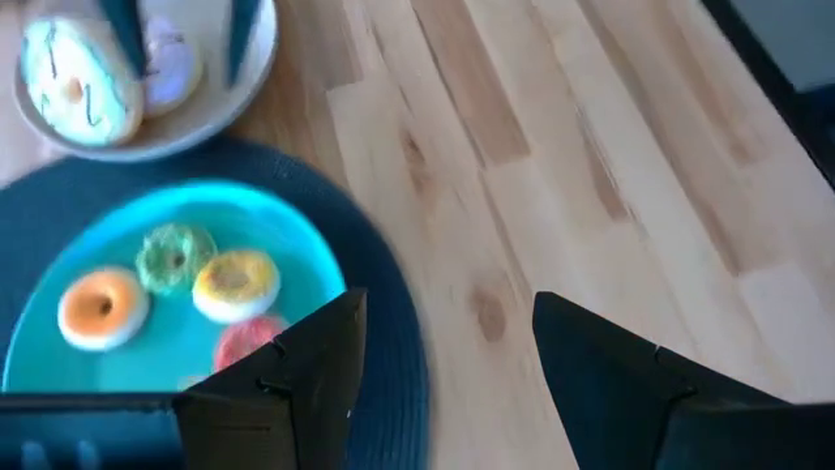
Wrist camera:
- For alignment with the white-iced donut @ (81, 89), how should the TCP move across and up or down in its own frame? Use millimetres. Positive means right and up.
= -248, 54
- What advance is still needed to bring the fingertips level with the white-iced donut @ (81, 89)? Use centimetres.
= 21.3
